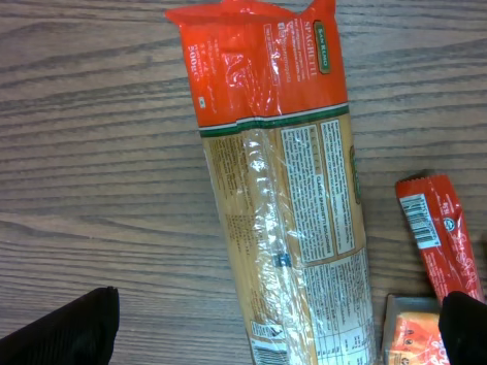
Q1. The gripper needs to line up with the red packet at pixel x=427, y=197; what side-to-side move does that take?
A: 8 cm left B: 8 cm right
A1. B: 8 cm right

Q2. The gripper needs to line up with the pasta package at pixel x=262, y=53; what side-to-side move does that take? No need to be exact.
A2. 1 cm left

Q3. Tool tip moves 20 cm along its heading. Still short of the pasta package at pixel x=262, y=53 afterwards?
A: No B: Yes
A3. A: No

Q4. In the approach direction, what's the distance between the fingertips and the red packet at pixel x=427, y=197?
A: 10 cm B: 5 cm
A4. A: 10 cm

